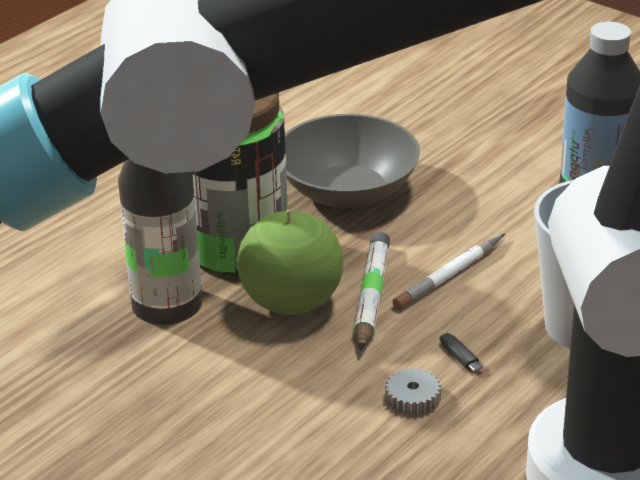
Input: Depth reading at the bottle at (x=160, y=243)?
Output: 115.6 centimeters
Input: Can you estimate how far the gear at (x=413, y=391) is from the bottle at (x=160, y=243)?
Output: 20.6 centimeters
Input: Check the photo: how much farther is the point at (x=361, y=132) than the gear at (x=413, y=391)?
Output: 24.9 centimeters
Input: From where this photo was taken, how far away is the plug at (x=460, y=352)?
Output: 115.2 centimeters
